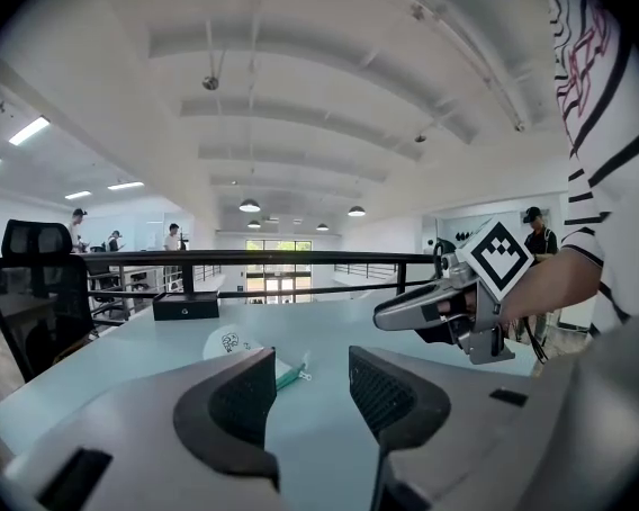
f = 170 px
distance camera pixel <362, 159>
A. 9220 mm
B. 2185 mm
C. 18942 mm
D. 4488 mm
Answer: D.
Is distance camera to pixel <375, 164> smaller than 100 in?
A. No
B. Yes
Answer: A.
